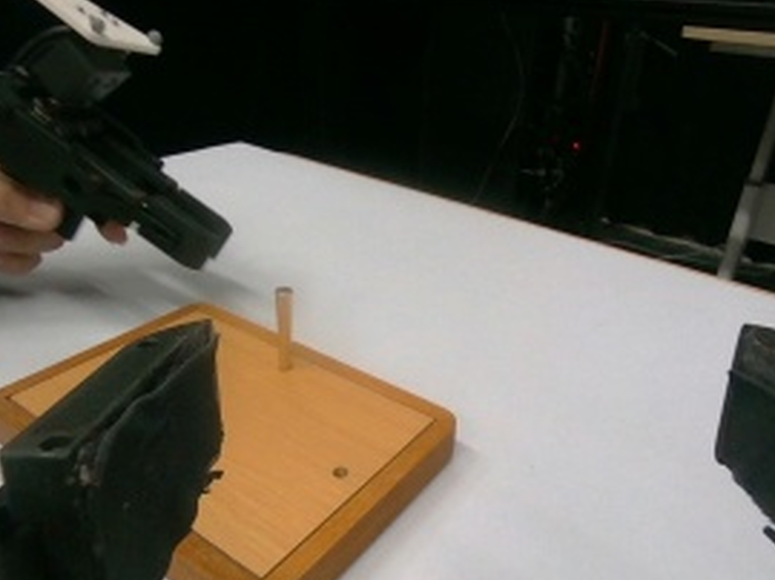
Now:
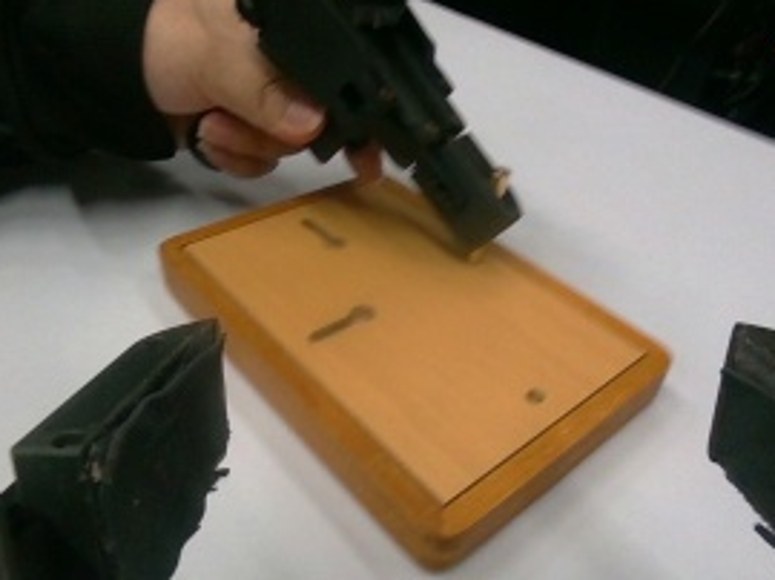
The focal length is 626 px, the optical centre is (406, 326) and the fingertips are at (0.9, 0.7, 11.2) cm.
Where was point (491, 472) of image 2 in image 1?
[303, 542]
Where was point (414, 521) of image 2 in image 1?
out of view
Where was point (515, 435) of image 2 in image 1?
[323, 507]
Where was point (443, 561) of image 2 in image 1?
out of view
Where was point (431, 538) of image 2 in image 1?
out of view
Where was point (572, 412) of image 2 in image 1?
[372, 479]
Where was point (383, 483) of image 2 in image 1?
[206, 571]
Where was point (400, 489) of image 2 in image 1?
[222, 573]
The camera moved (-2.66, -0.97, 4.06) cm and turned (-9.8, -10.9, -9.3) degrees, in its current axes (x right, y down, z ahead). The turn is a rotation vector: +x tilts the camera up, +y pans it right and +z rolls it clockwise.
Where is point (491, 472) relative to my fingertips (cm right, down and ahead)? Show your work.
In image 1: (303, 542)
Lens distortion: small
Corrected for the turn = (303, 542) rotated by (9.8, 10.9, 9.3) degrees = (401, 417)
Disparity in x = 401 − 491 = -90 px
Pixels from centre = 401 − 406 = -5 px
Depth = (focal length × move right − pixels from centre × move ahead) ÷ disparity = (626 × (-2.66) − (-5) × 4.06) ÷ (-90) = (-1665.16 − (-20.3)) ÷ (-90) = -1644.86 ÷ (-90) = 18.3 cm
Right of the camera = (x − centre x) × depth ÷ focal length = (491 − 406) × 18.3 ÷ 626 = 2.5 cm
Down from the camera = (y − centre y) × depth ÷ focal length = (472 − 326) × 18.3 ÷ 626 = 4.3 cm
Offset = (right, down, depth) − fingertips = (2.5, 4.3, 18.3) − (0.9, 0.7, 11.2) = (1.6, 3.6, 7.1) cm
Between the fingers? no
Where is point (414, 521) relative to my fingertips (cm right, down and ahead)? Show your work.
In image 1: out of view, so can't triangulate
Estimated depth ≈ 16.6 cm
Right of the camera = (x − centre x) × depth ÷ focal length = (414 − 406) × 16.6 ÷ 626 = 0.2 cm
Down from the camera = (y − centre y) × depth ÷ focal length = (521 − 326) × 16.6 ÷ 626 = 5.2 cm
Offset = (right, down, depth) − fingertips = (0.2, 5.2, 16.6) − (0.9, 0.7, 11.2) = (-0.7, 4.5, 5.4) cm
Between the fingers? no
